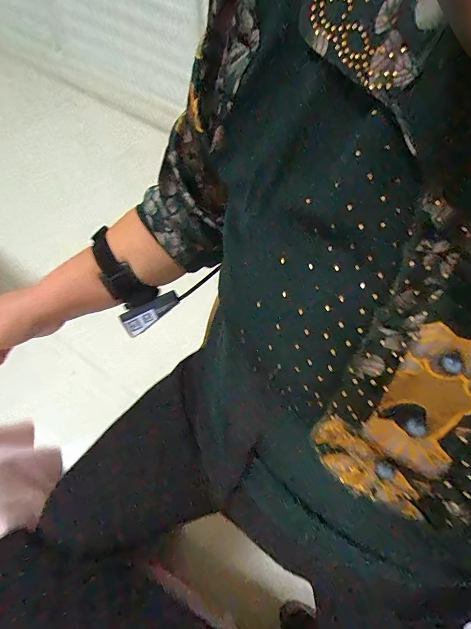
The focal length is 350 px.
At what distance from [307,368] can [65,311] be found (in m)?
0.298

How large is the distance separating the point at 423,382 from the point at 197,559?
43.8 cm

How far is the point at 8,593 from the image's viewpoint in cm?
39.9

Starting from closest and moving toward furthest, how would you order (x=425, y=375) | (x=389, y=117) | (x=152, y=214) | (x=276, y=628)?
(x=389, y=117) < (x=425, y=375) < (x=152, y=214) < (x=276, y=628)

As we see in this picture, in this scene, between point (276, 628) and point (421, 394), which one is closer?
point (421, 394)

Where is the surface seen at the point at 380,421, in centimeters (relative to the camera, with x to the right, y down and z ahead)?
(6.7, 4.9, 15.9)

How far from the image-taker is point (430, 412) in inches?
5.89

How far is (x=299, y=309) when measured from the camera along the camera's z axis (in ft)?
0.555

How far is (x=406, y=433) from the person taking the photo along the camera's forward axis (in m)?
0.153

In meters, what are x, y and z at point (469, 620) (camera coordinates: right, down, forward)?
(0.187, 0.245, 0.278)

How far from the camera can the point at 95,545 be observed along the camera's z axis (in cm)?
44.3

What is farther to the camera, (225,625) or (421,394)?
(225,625)

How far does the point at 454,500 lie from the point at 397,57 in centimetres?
17.3

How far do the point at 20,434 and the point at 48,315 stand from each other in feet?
1.138

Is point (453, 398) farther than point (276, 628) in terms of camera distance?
No

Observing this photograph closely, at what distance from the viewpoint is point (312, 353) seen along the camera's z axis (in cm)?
16.9

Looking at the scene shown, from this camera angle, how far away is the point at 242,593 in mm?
431

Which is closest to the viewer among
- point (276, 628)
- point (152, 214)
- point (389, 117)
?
point (389, 117)

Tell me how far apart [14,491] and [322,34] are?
0.585 meters

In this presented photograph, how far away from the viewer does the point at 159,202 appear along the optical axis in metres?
0.345

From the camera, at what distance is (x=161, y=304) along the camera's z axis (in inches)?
15.71

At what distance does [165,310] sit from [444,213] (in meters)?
0.316

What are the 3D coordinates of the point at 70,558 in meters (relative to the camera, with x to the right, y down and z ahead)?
(-0.206, 0.305, 0.432)
